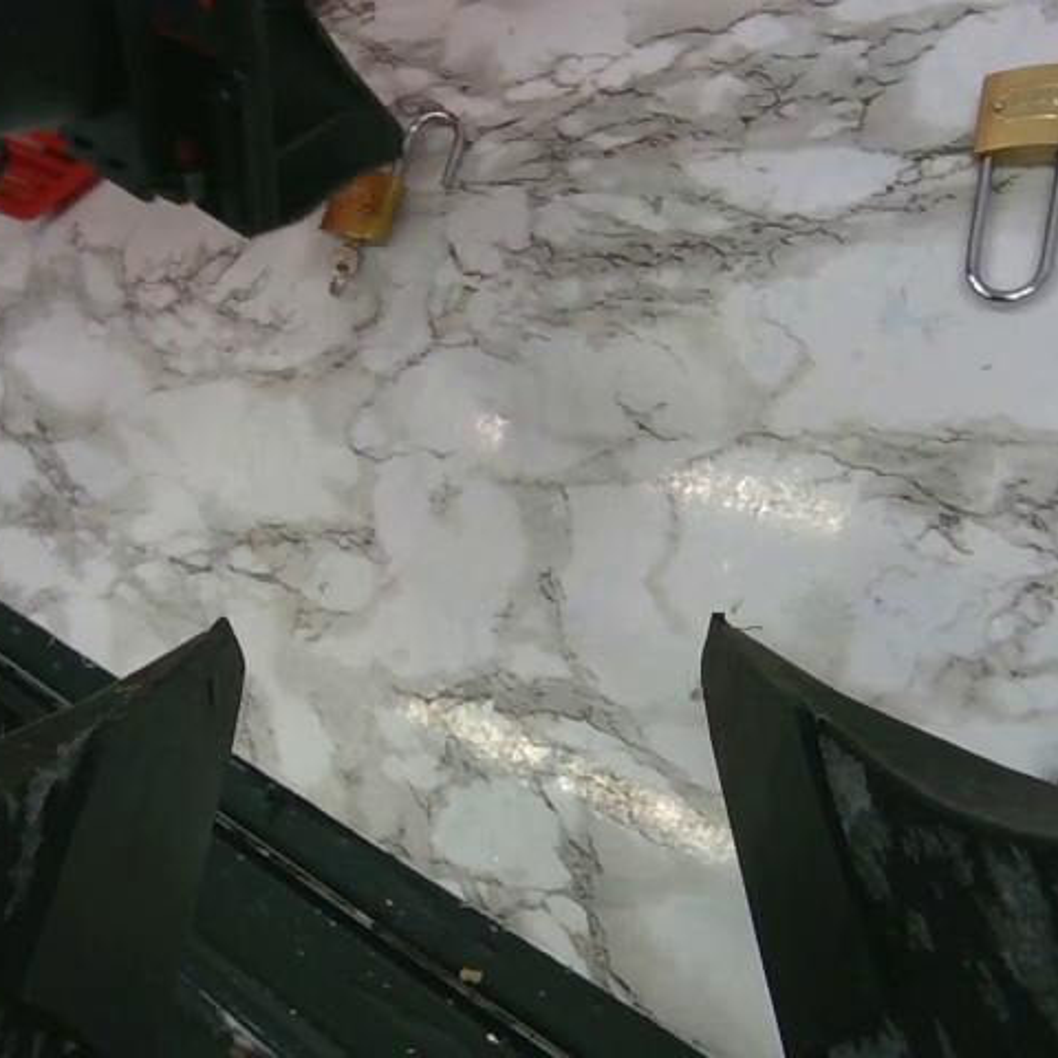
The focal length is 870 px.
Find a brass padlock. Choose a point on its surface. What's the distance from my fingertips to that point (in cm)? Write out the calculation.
Where the fingertips would meet: at (468, 648), depth ≈ 14.9 cm
Brass padlock: at (1034, 109), depth ≈ 26.1 cm
Forward = object depth - fingertip depth = 26.1 - 14.9 = 11.2 cm
Right of the fingertips ≈ 16.8 cm
Down from the fingertips ≈ -14.9 cm
Total distance = sqrt(forward^2 + right^2 + down^2) = sqrt(11.2^2 + 16.8^2 + (-14.9)^2) = 25.1 cm
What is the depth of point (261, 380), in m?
0.417
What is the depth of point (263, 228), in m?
0.277
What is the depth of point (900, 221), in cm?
28.6
